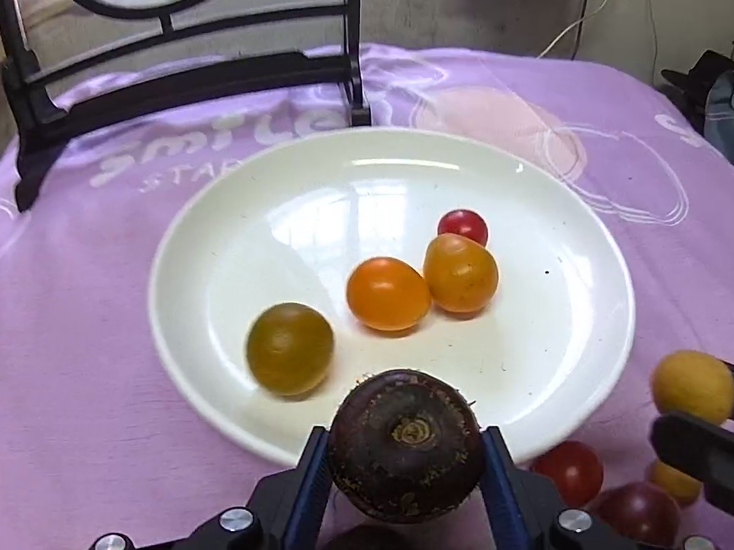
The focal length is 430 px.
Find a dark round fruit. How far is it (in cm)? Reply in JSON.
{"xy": [404, 458], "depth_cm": 10.5}
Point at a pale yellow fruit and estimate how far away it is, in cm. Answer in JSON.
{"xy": [692, 382], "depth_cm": 10.0}
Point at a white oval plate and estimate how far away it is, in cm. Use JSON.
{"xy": [279, 231], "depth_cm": 25.4}
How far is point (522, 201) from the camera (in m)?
0.275
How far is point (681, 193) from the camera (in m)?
0.320
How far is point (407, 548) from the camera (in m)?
0.144
